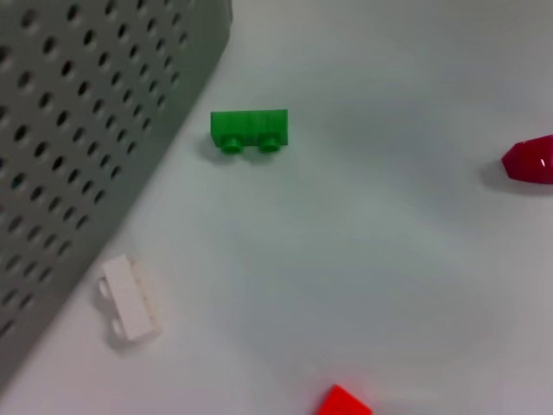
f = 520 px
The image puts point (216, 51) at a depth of 21.7 centimetres.
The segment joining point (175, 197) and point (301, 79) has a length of 7.6 centimetres.
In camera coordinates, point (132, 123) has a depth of 17.8 centimetres.
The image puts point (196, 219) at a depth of 21.8 centimetres.
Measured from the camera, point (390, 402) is 19.3 centimetres away.
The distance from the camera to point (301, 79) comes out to 23.3 centimetres.
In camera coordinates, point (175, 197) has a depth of 22.1 centimetres.
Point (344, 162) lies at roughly 22.0 centimetres from the camera.
